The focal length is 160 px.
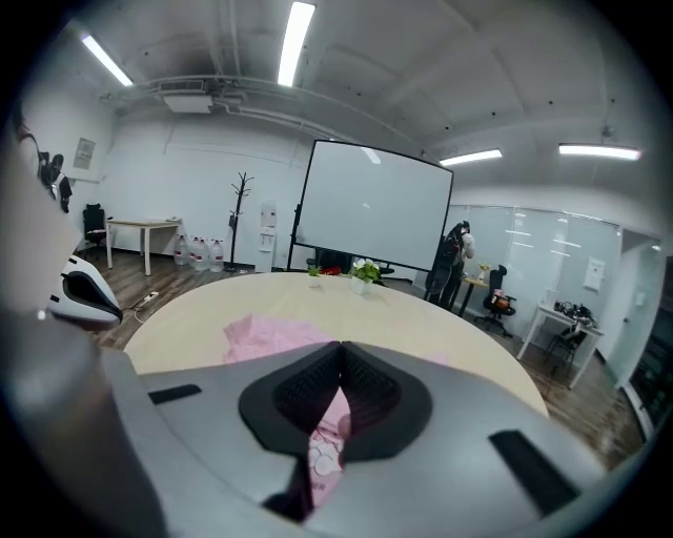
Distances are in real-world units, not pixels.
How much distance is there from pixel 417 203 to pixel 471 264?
2896 millimetres

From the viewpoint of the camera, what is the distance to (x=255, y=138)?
2.276 metres

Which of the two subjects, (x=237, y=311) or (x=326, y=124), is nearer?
(x=237, y=311)

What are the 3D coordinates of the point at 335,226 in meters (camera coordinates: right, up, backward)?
(-0.049, 0.303, -1.210)

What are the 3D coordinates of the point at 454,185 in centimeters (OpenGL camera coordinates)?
(287.9, 205.0, -330.4)

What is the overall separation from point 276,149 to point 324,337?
3.428m

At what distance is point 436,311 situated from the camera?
0.610m

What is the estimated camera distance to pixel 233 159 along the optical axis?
88.06 inches

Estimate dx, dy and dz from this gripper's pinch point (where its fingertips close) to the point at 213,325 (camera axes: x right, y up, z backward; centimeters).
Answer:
(-26.1, -7.3, -16.1)

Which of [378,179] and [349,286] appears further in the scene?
[378,179]

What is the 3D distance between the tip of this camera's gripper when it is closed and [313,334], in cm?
25.3

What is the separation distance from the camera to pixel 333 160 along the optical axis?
1.104 metres

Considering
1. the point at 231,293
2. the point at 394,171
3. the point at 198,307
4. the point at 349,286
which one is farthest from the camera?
the point at 394,171

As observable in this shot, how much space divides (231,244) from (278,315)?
2906mm

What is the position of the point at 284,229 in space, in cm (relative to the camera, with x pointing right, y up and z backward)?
(-110.8, 68.8, -290.1)

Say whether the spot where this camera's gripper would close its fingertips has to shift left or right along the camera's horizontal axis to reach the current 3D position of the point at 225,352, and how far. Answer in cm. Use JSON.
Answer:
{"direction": "left", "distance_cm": 19.1}

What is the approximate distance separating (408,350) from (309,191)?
1.214 meters

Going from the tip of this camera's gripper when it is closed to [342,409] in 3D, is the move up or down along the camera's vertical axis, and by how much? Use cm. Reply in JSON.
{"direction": "down", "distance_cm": 13.7}

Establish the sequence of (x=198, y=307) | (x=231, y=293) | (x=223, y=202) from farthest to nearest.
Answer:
1. (x=223, y=202)
2. (x=231, y=293)
3. (x=198, y=307)

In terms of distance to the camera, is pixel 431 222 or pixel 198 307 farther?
pixel 431 222

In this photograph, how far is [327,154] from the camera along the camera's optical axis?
1097 millimetres

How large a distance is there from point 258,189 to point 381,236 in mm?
2552

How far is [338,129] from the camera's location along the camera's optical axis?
2.660 m

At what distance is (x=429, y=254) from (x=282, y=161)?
117.76 inches

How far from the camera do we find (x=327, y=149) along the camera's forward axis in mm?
1088

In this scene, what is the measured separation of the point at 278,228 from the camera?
2.843 metres

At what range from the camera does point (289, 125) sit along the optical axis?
83.91 inches
